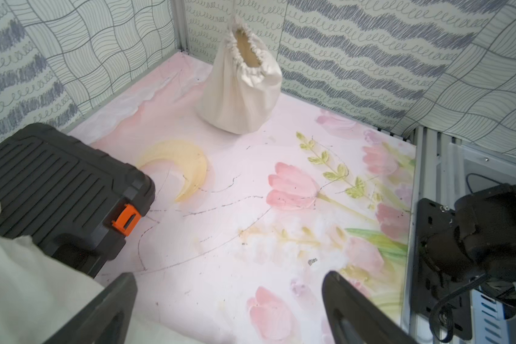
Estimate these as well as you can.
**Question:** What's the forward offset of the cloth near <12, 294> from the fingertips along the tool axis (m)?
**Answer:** 0.055 metres

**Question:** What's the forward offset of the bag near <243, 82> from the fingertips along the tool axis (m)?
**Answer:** 0.291 metres

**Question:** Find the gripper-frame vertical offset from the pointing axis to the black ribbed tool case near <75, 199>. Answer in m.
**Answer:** down 0.087 metres

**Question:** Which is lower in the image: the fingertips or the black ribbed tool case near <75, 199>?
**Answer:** the fingertips

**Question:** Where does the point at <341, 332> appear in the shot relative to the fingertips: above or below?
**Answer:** below

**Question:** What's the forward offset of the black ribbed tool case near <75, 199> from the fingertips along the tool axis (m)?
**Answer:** 0.187 metres

